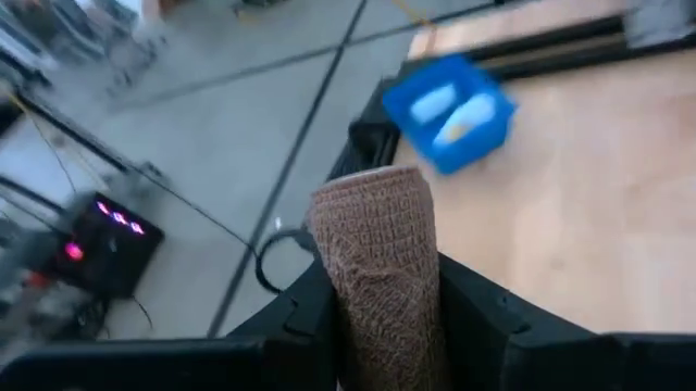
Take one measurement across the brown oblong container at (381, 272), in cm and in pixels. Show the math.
Real size ≈ 2.5 cm
Opposite edges: (334, 287), (438, 276)
Apparent size = √((438 - 334)² + (287 - 276)²) = 105 px
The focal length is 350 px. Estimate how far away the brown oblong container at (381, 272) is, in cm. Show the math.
Depth = focal length · real size / apparent size = 350 · 2.5 / 105 = 8.3 cm
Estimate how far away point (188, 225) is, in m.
2.206
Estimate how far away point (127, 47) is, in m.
4.721
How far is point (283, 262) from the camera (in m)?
1.557
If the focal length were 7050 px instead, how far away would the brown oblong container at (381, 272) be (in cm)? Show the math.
Depth = focal length · real size / apparent size = 7050 · 2.5 / 105 = 167.9 cm
